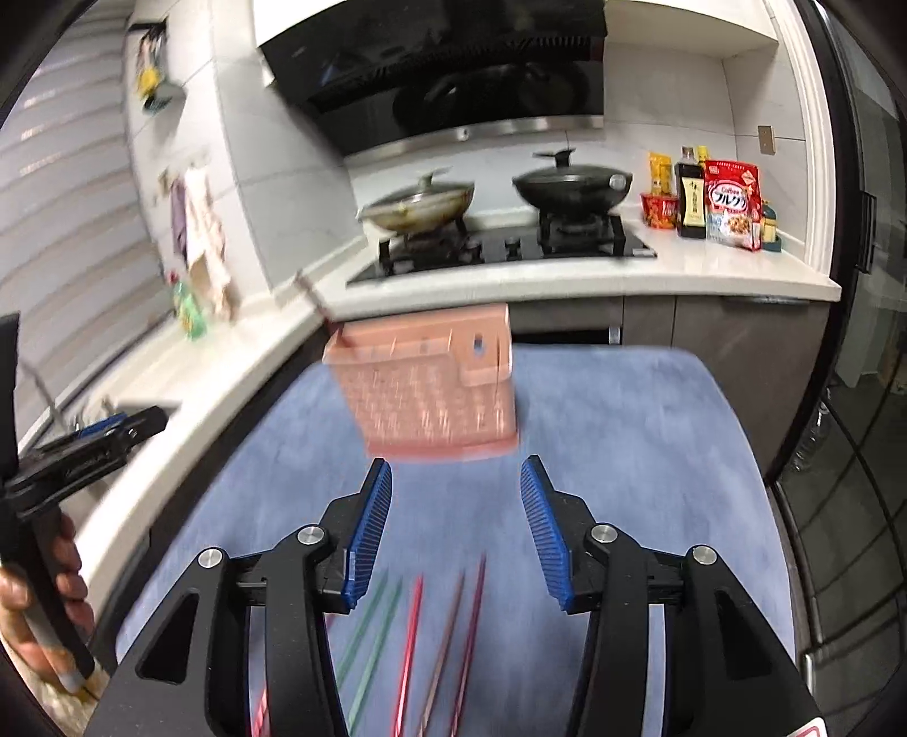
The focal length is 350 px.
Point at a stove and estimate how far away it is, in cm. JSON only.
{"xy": [448, 246], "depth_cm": 92.8}
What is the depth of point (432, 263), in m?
0.837
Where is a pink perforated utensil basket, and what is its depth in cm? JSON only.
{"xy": [426, 385], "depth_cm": 33.6}
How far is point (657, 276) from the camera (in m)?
0.581
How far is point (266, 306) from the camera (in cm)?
80.3
